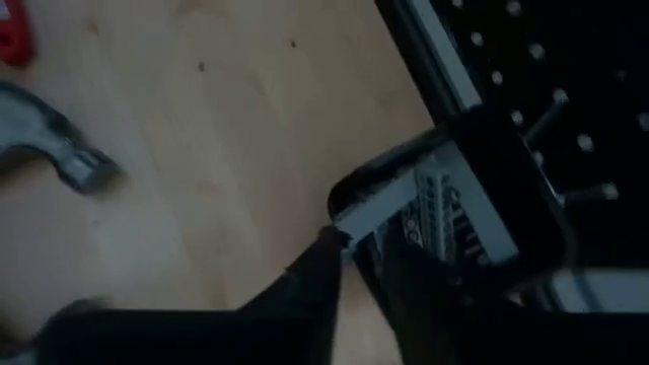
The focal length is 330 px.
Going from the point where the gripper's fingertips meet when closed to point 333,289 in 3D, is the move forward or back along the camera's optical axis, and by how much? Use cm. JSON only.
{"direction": "back", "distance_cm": 3.0}

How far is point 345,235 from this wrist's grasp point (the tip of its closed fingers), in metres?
0.07

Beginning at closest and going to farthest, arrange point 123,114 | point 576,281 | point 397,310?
point 397,310, point 123,114, point 576,281

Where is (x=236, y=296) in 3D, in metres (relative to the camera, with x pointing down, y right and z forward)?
(0.069, -0.056, 0.204)

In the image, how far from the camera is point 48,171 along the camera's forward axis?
0.618 ft

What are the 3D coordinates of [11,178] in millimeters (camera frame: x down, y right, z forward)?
(-3, -176, 182)

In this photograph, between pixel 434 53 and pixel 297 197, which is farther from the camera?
pixel 434 53

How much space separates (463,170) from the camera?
0.643 ft

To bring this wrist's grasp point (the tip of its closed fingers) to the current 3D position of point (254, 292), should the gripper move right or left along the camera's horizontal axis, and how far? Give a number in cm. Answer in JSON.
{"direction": "left", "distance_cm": 5.6}

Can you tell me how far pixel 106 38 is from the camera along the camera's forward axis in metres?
0.22

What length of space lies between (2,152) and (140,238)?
7.9 centimetres

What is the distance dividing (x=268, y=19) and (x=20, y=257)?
8.67 inches

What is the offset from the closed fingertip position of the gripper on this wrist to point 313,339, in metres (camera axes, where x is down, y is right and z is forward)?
(0.006, -0.013, -0.057)

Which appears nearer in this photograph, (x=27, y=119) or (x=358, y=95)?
(x=27, y=119)

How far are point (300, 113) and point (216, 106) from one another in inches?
2.35

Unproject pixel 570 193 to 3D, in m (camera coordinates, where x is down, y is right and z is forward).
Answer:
(0.006, 0.165, 0.222)

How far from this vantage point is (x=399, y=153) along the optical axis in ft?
0.59

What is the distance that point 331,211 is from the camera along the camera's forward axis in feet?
0.62

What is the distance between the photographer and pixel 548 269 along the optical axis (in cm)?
17.8

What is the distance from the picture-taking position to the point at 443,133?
18.3cm

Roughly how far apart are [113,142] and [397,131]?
0.659ft

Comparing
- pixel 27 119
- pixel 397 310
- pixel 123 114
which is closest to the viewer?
pixel 397 310

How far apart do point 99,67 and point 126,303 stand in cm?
14.9

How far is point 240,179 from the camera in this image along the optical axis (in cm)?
22.1

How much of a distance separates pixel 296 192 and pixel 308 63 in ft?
0.34

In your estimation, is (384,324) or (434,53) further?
(434,53)

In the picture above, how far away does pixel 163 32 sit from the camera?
22.8 cm
